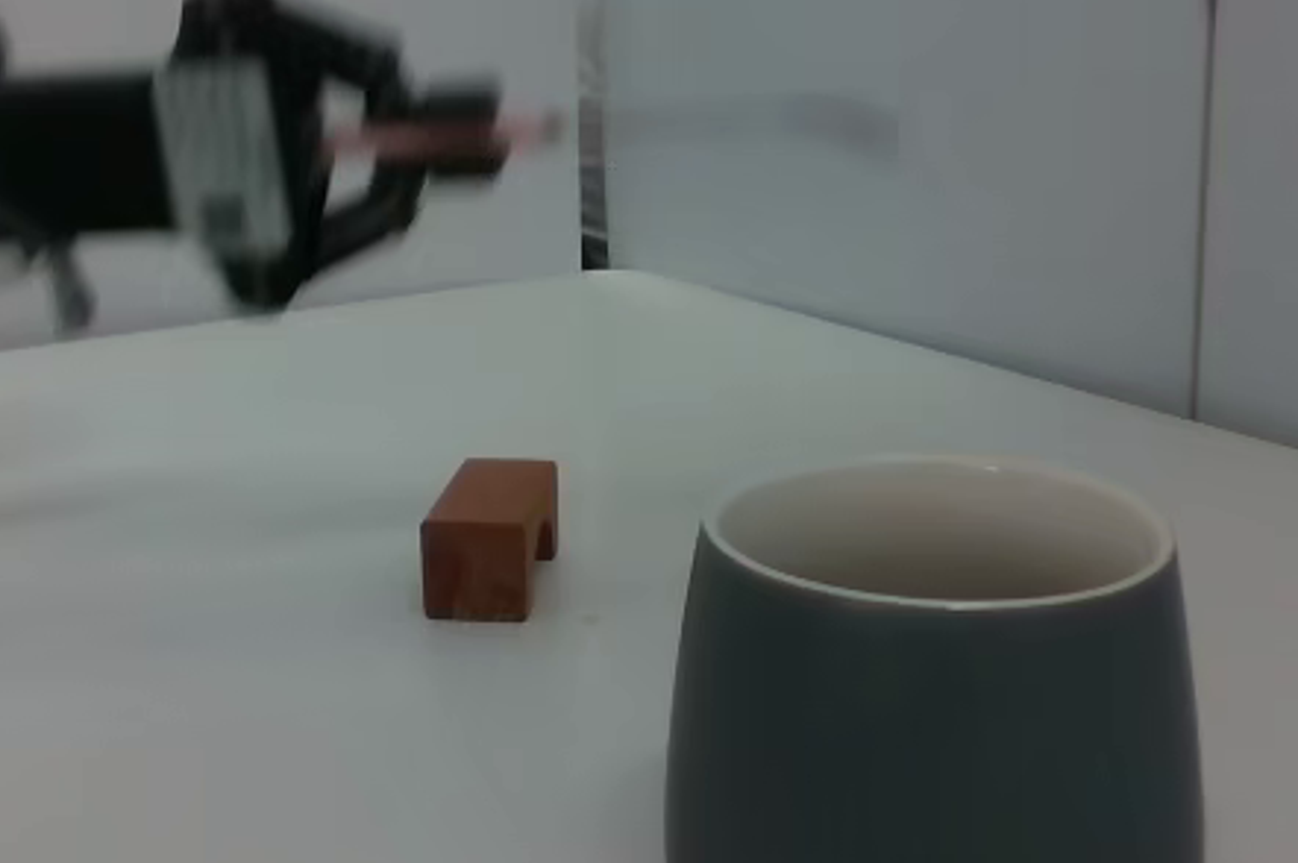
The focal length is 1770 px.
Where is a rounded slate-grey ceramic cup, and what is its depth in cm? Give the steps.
Pixel: (938, 758)
Edge pixels: (671, 744), (1196, 744)
Span in pixels = 1196 − 671 = 525 px
Physical span ≈ 8.7 cm
Depth = focal length × physical span ÷ span in pixels = 1770 × 8.7 ÷ 525 = 29.3 cm
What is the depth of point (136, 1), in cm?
86.8
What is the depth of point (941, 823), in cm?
27.7
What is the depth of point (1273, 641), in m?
0.48
